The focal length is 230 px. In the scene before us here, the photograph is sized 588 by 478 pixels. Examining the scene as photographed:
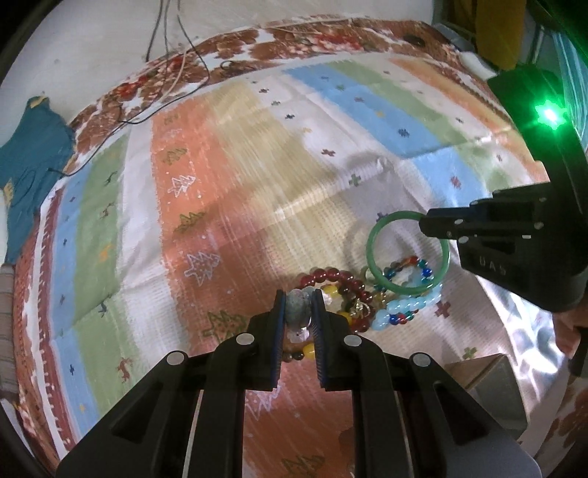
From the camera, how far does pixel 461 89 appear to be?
42.2 centimetres

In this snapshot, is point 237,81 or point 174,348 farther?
point 237,81

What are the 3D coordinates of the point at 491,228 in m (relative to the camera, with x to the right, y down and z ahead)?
(0.114, -0.008, 0.097)

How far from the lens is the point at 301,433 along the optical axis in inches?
5.49

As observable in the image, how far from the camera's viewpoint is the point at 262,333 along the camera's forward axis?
81mm

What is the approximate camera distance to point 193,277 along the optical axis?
21.0 cm

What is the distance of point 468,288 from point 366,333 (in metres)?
0.122

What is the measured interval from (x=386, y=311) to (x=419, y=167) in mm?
192

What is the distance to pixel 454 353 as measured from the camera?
16.2cm

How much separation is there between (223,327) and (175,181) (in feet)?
0.682

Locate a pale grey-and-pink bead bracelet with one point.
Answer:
[298,313]

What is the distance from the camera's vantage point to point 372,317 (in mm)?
182

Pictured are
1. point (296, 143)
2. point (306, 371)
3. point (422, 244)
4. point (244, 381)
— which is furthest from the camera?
point (296, 143)

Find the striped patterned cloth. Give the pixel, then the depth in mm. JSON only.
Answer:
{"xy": [221, 184], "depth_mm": 264}

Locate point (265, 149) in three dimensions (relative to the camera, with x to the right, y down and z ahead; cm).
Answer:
(-4.4, -12.6, 28.6)

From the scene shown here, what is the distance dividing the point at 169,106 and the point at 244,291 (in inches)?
18.19

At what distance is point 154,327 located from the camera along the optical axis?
18.3cm

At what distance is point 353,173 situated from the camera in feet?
0.829
